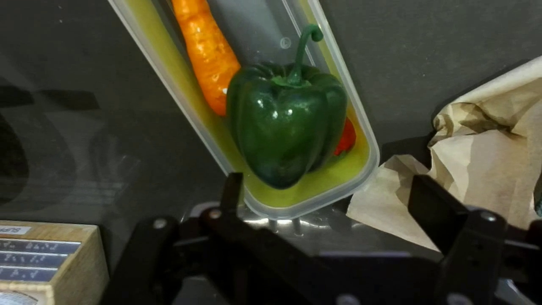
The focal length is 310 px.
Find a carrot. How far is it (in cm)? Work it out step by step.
Position in the image: (213, 59)
Endpoints: (190, 60), (229, 45)
Apparent size = sqrt((229 - 190)^2 + (60 - 45)^2) = 42 px
Actual size: about 3.1 cm
Distance from the camera = focal length * actual size / apparent size = 310 * 3.1 / 42 = 22.9 cm
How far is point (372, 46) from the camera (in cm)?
26.5
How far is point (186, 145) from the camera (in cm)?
30.6
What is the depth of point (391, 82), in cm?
27.8
